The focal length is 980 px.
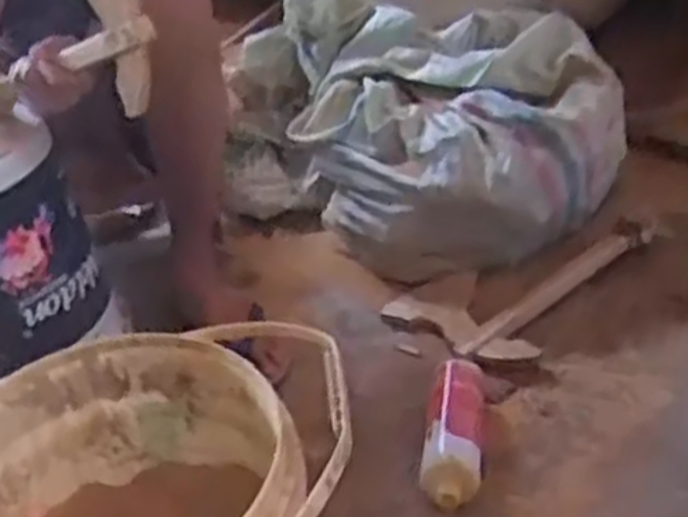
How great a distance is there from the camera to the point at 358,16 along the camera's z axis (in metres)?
1.548

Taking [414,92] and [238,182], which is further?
[238,182]

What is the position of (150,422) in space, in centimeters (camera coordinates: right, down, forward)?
(-18.1, 15.4, 91.5)

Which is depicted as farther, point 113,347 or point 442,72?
point 442,72

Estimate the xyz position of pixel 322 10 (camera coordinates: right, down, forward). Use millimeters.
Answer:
(-35, -393, 1548)

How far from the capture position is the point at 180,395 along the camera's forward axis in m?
0.900

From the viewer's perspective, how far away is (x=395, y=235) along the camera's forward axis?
4.503ft

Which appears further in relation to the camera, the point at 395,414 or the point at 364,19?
the point at 364,19

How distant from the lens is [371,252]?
55.26 inches

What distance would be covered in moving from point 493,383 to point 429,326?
159 millimetres

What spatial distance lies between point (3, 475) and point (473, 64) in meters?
0.901

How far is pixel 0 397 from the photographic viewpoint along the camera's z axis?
0.842m

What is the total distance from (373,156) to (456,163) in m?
0.162

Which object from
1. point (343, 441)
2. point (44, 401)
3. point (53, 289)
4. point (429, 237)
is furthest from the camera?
point (429, 237)

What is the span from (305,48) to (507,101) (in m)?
0.401

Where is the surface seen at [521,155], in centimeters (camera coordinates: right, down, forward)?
(23.9, -13.9, 131.1)

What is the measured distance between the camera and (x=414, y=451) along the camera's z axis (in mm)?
1229

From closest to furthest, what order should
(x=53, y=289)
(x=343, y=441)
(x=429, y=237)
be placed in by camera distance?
(x=343, y=441) < (x=53, y=289) < (x=429, y=237)

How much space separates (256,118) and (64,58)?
2.057 feet

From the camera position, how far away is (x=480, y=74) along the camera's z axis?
141.2cm

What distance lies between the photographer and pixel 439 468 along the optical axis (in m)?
1.065

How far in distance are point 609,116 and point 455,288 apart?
13.10 inches

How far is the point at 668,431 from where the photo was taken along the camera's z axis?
4.189 ft
